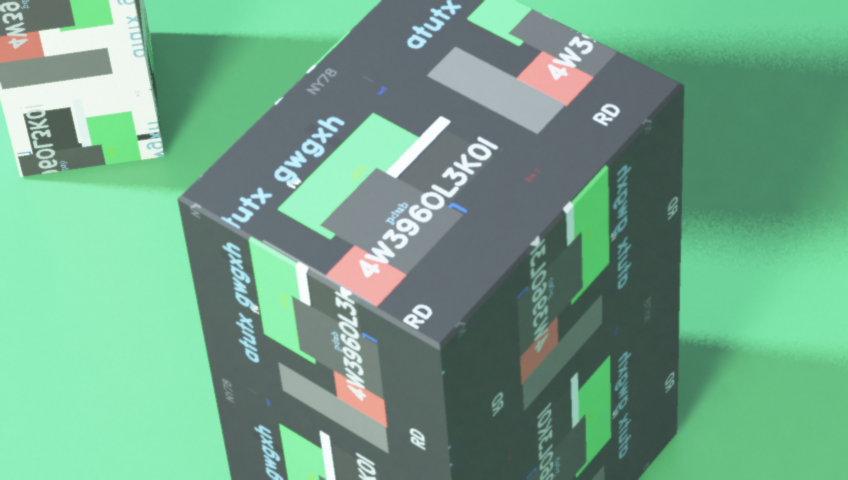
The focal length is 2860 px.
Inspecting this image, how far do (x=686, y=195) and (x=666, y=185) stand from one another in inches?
4.93

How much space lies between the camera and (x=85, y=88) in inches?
28.09

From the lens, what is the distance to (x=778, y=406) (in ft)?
2.22

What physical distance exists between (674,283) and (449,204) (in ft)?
0.27

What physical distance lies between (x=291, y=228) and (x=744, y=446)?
159mm

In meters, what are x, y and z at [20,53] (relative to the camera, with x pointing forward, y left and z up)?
(0.701, 0.099, 0.046)

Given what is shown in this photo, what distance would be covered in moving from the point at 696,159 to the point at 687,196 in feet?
0.04

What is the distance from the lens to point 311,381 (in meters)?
0.58

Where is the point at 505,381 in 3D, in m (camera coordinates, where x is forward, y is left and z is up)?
(0.573, -0.016, -0.028)

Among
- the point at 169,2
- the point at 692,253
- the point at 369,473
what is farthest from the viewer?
the point at 169,2

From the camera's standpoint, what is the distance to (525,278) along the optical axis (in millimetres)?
557

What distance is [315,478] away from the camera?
2.014 ft

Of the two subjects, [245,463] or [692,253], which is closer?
[245,463]

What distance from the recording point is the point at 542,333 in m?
0.58

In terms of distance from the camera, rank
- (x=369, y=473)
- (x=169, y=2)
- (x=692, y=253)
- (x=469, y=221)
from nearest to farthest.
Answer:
(x=469, y=221) < (x=369, y=473) < (x=692, y=253) < (x=169, y=2)

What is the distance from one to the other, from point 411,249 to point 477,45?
0.06 meters

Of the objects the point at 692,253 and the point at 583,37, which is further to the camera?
the point at 692,253

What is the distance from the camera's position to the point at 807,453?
2.192 ft

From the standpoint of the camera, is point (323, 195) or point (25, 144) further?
point (25, 144)

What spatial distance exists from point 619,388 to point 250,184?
0.11 meters

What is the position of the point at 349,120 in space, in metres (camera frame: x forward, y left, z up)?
(0.577, 0.015, 0.024)

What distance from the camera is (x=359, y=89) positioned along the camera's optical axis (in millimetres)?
582

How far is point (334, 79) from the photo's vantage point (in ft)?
1.92
